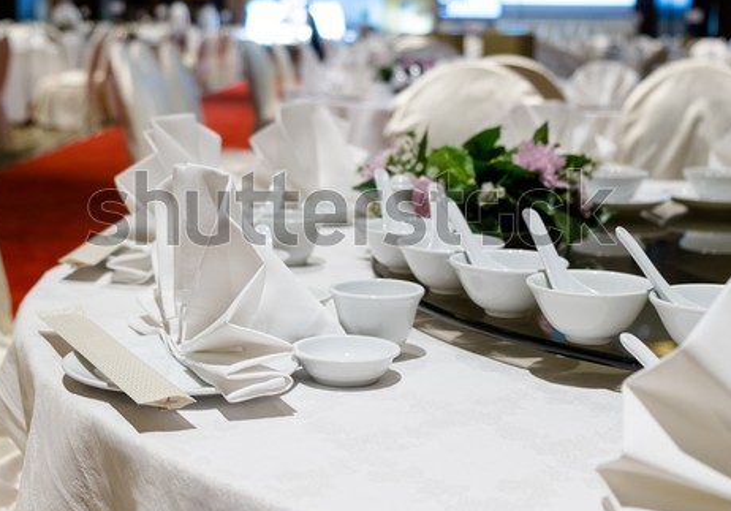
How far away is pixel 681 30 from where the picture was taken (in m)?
14.2

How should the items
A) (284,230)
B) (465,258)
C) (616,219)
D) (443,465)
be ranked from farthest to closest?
1. (616,219)
2. (284,230)
3. (465,258)
4. (443,465)

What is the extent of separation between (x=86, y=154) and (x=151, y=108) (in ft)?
16.1

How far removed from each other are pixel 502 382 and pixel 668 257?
23.1 inches

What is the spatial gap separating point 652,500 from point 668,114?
305cm

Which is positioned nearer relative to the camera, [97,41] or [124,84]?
[124,84]

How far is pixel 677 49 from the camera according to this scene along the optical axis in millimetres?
10219

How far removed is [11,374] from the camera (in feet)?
4.07

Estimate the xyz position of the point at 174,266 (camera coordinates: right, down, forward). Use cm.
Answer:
(-20, 1, 110)

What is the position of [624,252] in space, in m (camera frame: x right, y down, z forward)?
(0.38, 0.00, 1.57)

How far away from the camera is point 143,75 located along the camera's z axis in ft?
11.5

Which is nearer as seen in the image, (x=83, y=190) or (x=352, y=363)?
(x=352, y=363)

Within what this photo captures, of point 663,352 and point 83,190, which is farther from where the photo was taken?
point 83,190

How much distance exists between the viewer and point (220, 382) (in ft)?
3.14

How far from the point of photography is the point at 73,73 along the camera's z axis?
1018 cm

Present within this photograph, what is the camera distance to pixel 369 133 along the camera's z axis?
4.64 metres

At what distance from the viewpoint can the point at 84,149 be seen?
8415 millimetres

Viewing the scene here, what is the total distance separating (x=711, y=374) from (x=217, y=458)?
1.25 ft

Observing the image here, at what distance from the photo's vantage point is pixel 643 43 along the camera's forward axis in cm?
1120

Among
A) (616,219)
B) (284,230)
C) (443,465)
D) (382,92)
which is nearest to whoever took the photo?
(443,465)

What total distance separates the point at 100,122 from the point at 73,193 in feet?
12.5

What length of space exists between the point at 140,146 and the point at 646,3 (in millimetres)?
13446

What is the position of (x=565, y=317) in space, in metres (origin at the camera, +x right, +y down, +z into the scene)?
(0.20, 0.06, 1.07)
